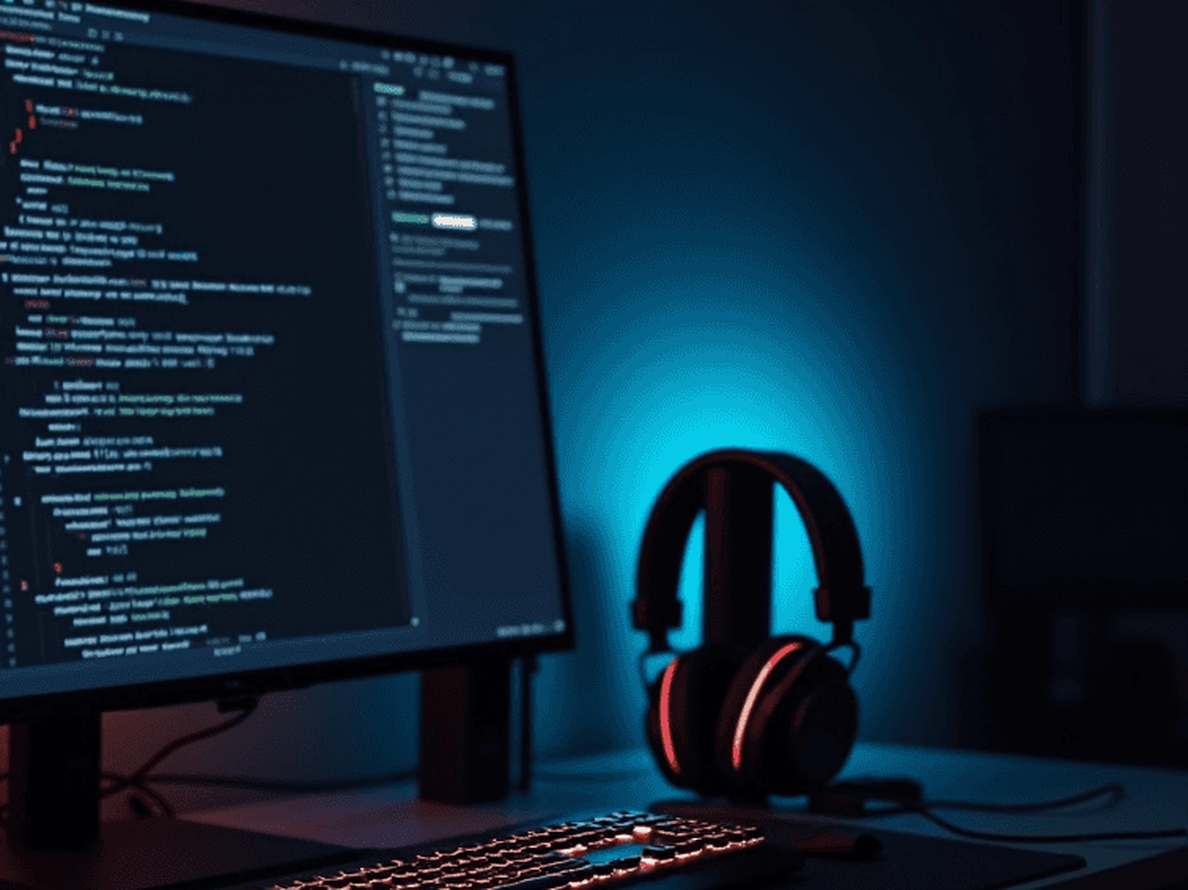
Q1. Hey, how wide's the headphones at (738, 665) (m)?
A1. About 0.154 metres.

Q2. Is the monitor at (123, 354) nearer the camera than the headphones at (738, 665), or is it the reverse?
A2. The monitor.

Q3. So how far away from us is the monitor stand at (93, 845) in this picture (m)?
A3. About 1.890 metres.

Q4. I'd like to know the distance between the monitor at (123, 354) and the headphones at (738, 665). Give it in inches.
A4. About 20.8 inches.

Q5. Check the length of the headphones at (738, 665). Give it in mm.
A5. About 231 millimetres.

